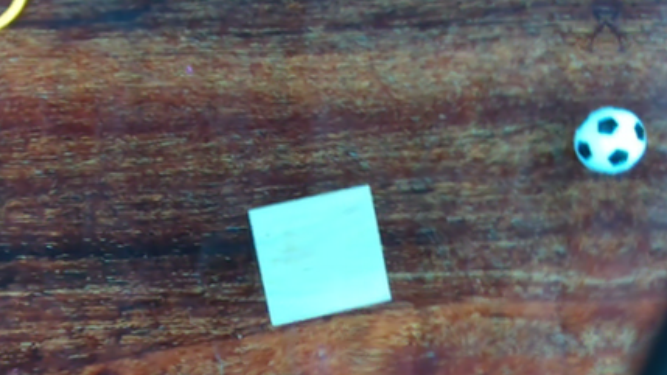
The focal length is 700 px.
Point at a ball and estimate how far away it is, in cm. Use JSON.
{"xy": [611, 140], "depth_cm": 37.7}
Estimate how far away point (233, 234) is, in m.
0.404
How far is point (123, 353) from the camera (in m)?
0.404
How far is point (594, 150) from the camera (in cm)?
38.3
